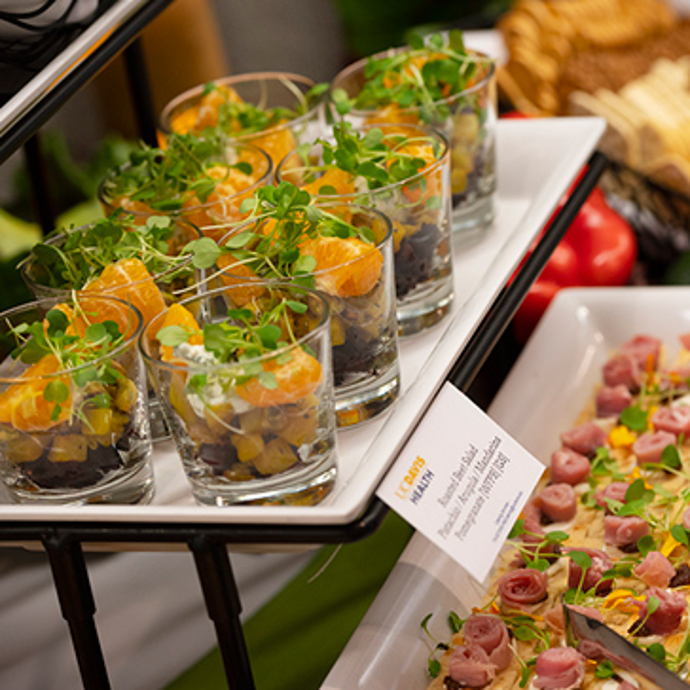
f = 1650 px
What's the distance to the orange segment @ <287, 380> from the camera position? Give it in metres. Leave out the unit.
0.601
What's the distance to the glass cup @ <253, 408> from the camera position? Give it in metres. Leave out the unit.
0.603
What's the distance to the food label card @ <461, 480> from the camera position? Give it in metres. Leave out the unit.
0.675
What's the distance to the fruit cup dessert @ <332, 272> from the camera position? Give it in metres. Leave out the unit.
0.640
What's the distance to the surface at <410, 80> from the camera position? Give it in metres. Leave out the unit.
0.783
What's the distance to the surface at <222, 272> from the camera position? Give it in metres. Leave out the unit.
0.649
